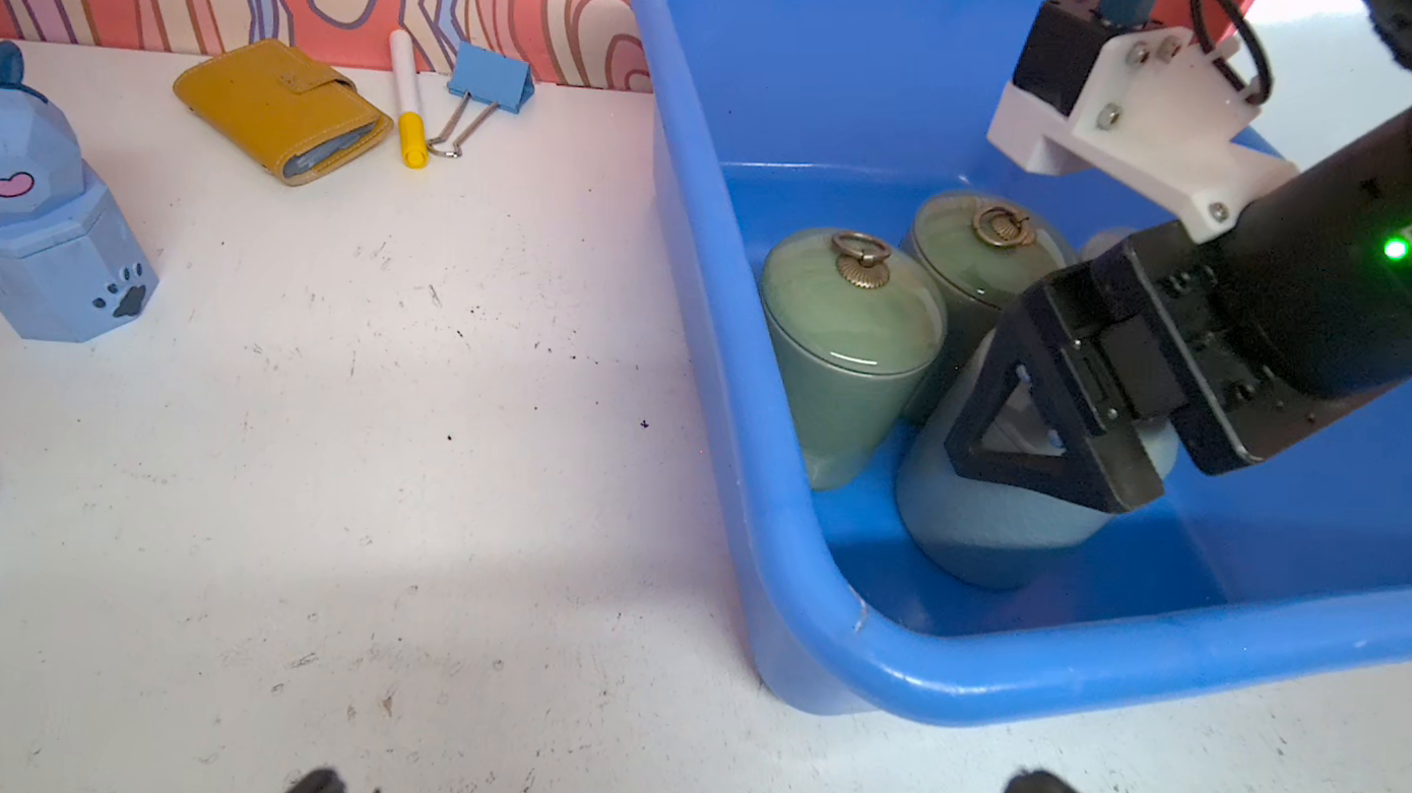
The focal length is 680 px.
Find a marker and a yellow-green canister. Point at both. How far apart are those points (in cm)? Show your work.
Marker: pixel (402, 39), depth ≈ 47.5 cm
Yellow-green canister: pixel (856, 318), depth ≈ 26.6 cm
Gap in the image plane ≈ 33.6 cm
Depth gap = 47.5 − 26.6 = 20.9 cm
Total distance = √(gap in the image plane² + depth gap²) = √(33.6² + 20.9²) = 39.6 cm
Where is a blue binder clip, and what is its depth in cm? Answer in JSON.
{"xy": [491, 81], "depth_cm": 46.4}
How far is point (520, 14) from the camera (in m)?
0.494
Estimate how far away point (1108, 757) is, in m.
0.277
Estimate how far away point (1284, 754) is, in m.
0.290
